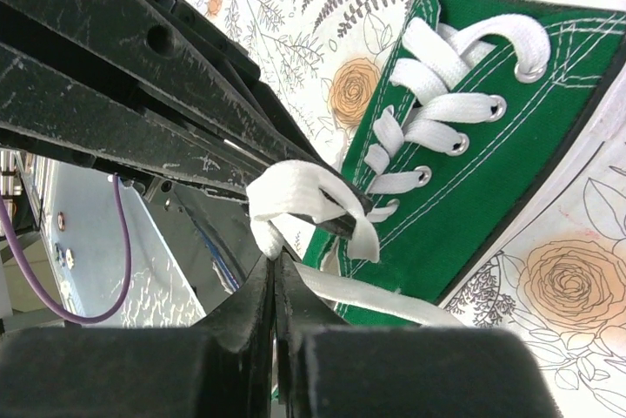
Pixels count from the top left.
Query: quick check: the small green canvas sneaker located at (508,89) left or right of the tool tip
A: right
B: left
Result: A
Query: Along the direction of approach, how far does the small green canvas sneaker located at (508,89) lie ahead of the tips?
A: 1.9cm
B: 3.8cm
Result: B
